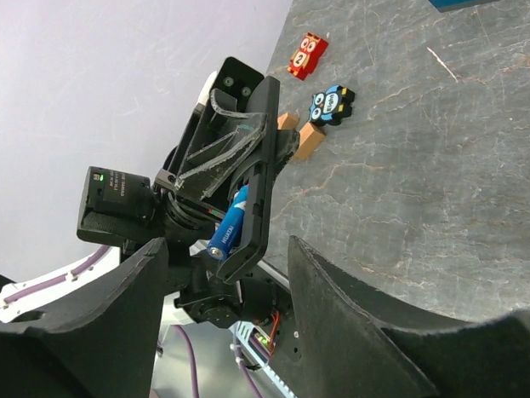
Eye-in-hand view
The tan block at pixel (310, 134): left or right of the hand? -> right
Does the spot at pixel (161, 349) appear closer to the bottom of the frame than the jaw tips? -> yes
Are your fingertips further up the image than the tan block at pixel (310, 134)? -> no
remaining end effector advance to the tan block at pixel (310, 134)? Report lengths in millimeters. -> 332
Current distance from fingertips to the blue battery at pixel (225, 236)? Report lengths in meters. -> 0.021
